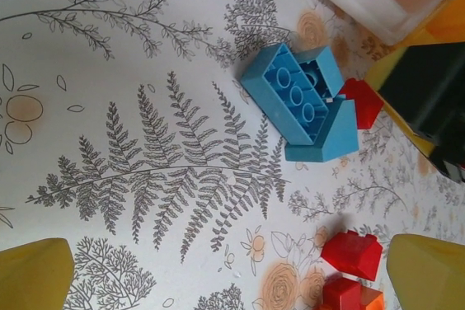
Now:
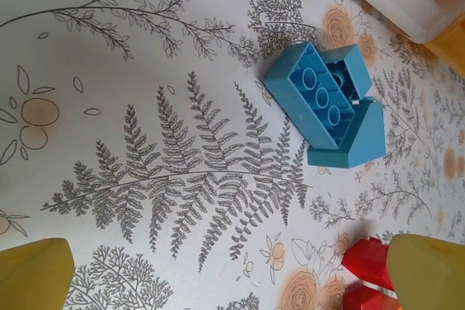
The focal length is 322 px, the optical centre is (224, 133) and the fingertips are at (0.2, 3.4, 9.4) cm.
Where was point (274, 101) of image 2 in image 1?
[251, 100]
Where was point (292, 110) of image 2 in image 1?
[268, 107]
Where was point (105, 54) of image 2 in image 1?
[88, 54]
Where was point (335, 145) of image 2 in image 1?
[310, 141]
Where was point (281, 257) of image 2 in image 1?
[261, 249]
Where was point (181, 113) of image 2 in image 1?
[162, 110]
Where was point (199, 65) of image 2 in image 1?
[178, 65]
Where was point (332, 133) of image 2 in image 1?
[307, 129]
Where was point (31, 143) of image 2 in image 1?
[16, 138]
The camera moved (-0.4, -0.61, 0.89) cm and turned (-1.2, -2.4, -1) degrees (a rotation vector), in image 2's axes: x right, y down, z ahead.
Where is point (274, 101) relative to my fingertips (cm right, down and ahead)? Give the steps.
Match in image 1: (251, 100)
Lens distortion: small
Corrected for the turn = (251, 100) rotated by (1.2, 2.4, 1) degrees = (265, 94)
Shift in x = 265 − 274 = -9 px, too small to triangulate
Depth ≈ 20.1 cm
Right of the camera = (x − centre x) × depth / focal length = (274 − 224) × 20.1 / 322 = 3.1 cm
Down from the camera = (y − centre y) × depth / focal length = (101 − 133) × 20.1 / 322 = -2.0 cm
From the fingertips = (right, down, depth) − fingertips = (3.1, -2.0, 20.1) − (0.2, 3.4, 9.4) = (2.9, -5.4, 10.7) cm
If I closed now, would that point be between the fingertips? no
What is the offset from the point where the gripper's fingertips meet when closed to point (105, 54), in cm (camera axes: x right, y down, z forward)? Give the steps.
Match in image 1: (88, 54)
Lens distortion: small
Corrected for the turn = (88, 54) rotated by (1.2, 2.4, 1) degrees = (104, 46)
Shift in y = 46 − 54 = -8 px, too small to triangulate
Depth ≈ 13.9 cm
Right of the camera = (x − centre x) × depth / focal length = (105 − 224) × 13.9 / 322 = -5.1 cm
Down from the camera = (y − centre y) × depth / focal length = (54 − 133) × 13.9 / 322 = -3.4 cm
From the fingertips = (right, down, depth) − fingertips = (-5.1, -3.4, 13.9) − (0.2, 3.4, 9.4) = (-5.3, -6.8, 4.5) cm
If I closed now, would that point be between the fingertips? no
